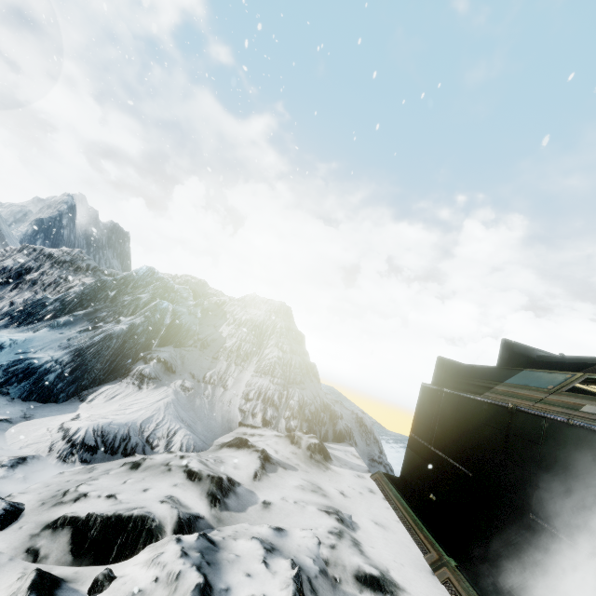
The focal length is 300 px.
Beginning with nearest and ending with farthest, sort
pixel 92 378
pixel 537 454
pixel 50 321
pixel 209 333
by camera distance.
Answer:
pixel 537 454
pixel 92 378
pixel 50 321
pixel 209 333

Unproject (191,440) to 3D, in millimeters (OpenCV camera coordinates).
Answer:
(-2724, 3652, 7613)

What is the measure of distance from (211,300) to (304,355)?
20.2 feet

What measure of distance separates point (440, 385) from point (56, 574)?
8400 millimetres

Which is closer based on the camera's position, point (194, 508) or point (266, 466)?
point (194, 508)

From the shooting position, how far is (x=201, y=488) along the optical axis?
4.97m

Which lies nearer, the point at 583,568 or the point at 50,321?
the point at 583,568

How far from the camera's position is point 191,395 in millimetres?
9930

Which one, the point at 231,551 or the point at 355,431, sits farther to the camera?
the point at 355,431

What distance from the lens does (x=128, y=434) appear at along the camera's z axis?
705cm

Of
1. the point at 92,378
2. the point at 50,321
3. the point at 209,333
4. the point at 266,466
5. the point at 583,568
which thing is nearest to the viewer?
the point at 583,568

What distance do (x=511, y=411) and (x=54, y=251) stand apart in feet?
69.6

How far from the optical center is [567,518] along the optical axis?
3836 millimetres

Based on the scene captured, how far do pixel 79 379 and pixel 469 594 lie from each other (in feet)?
33.9

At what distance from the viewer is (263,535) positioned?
14.4 feet

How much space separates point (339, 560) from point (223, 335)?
10.1m

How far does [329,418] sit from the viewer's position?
457 inches

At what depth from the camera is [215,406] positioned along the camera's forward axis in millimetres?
9984

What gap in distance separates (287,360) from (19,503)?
8.64 meters

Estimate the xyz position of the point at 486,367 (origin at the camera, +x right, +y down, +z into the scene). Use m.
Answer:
(5.03, 1.85, 7.95)

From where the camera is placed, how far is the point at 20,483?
5152mm

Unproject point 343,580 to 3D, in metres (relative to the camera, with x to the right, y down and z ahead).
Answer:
(0.60, 3.78, 3.99)

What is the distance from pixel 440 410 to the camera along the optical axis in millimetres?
7422
